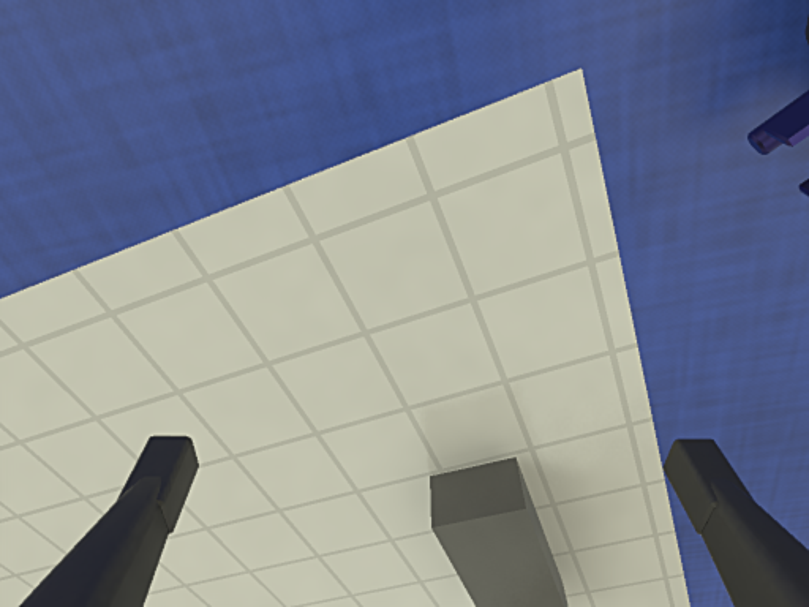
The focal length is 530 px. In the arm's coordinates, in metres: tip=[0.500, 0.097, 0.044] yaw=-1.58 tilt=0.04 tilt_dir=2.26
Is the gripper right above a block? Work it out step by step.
Block: pixel (495, 536)
Where the gripper would land: (429, 338)
Error right in the picture ≈ 0.019 m
Error up in the picture ≈ -0.053 m
Picture right, in the arm's axes = (cos(yaw), sin(yaw)) = (cos(-1.58), sin(-1.58)) = (-0.009, -1.000)
Picture up, in the arm's axes = (-sin(yaw), cos(yaw)) = (1.000, -0.009)
Move = error right × picture right + error up × picture up = 0.019 × (-0.009, -1.000) + (-0.053) × (1.000, -0.009) = (-0.053, -0.019) m
New position = tip + move = (0.500, 0.097) + (-0.053, -0.019) = (0.447, 0.078) m
Length of the move = √((-0.053)² + (-0.019)²) = 0.056 m
Lined up (within 0.02 m)? 0.056 ≥ 0.02, so no
